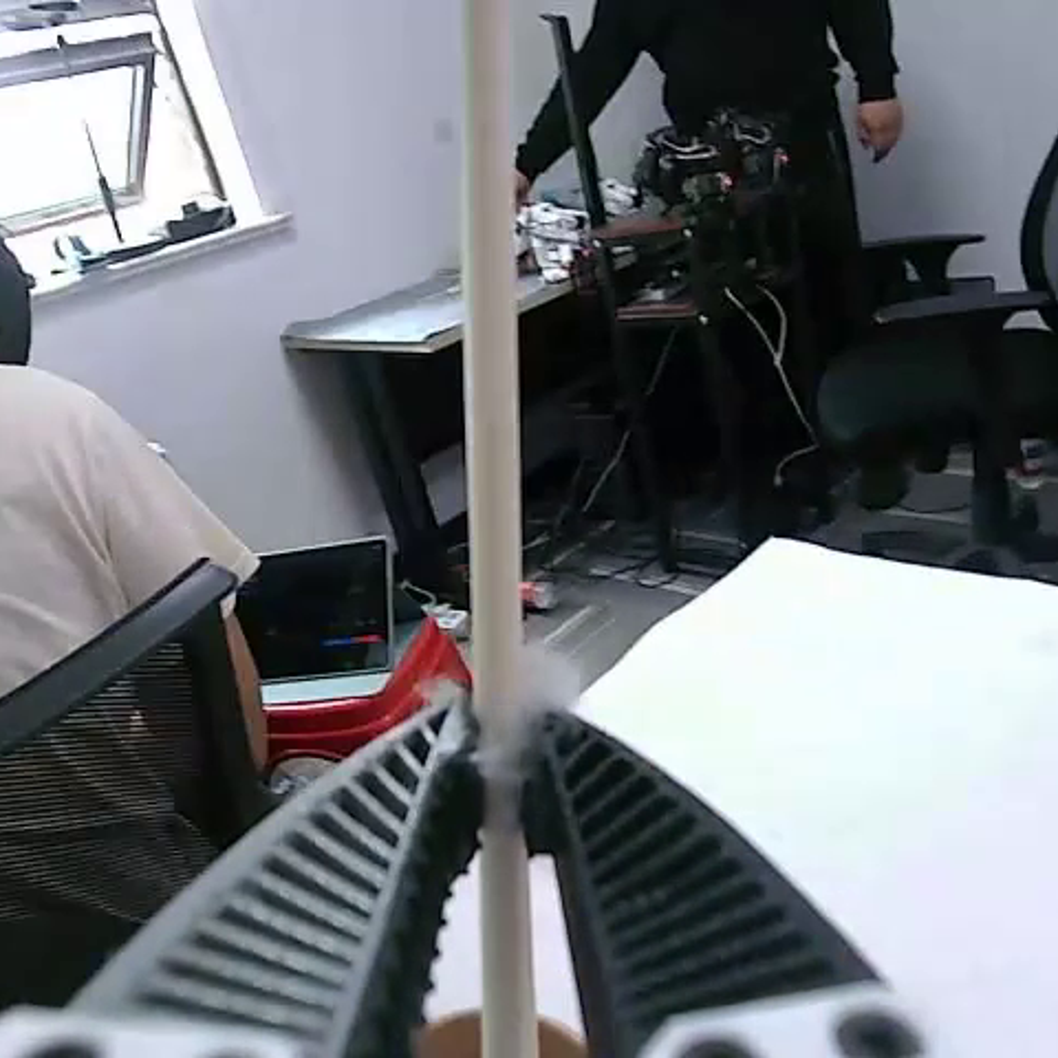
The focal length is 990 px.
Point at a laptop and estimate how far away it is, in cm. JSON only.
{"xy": [316, 605], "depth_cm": 141.7}
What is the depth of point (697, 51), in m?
2.045
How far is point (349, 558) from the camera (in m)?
1.418
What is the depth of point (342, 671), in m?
1.389
